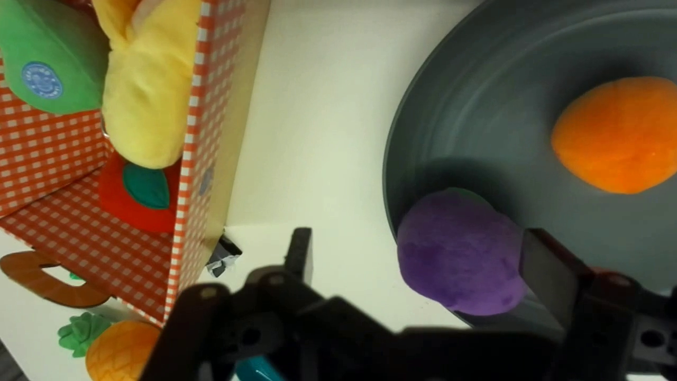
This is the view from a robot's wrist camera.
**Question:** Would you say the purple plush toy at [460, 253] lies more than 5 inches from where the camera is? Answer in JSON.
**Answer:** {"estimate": true}

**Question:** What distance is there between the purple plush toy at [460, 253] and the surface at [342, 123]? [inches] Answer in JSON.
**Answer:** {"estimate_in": 4.7}

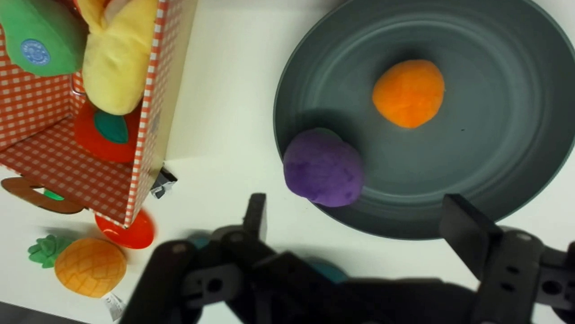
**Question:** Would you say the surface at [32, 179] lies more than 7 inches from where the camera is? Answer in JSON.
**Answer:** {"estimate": true}

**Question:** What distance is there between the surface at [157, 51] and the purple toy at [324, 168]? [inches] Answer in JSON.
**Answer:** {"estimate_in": 6.4}

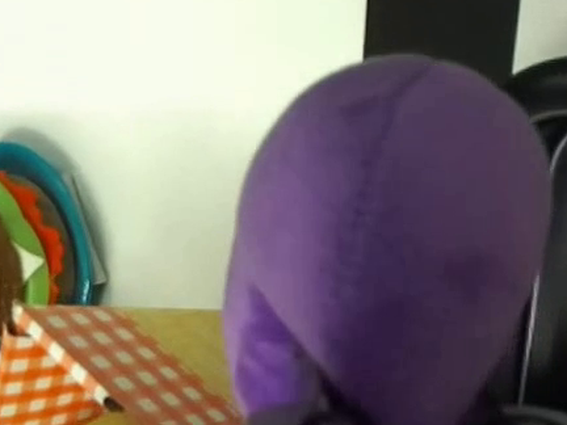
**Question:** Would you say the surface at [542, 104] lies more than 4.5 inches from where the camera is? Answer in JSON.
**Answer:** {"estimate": true}

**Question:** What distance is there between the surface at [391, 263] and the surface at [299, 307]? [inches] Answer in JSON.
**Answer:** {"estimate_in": 0.6}

